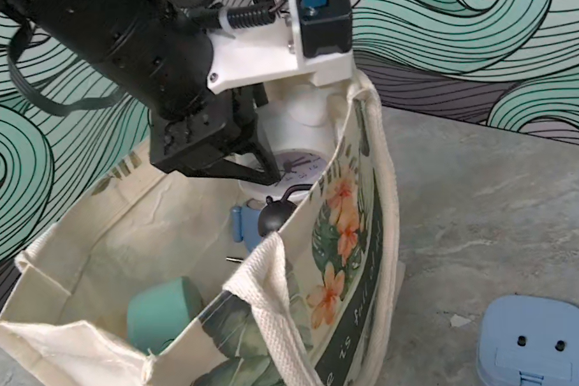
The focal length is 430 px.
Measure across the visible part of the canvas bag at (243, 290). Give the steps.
Actual size ≈ 25.2 cm
Edges: (44, 234), (388, 332)
Apparent size = √((388 - 44)² + (332 - 234)²) = 358 px
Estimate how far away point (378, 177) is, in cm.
32.2
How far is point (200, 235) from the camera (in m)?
0.402
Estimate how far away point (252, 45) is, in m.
0.262
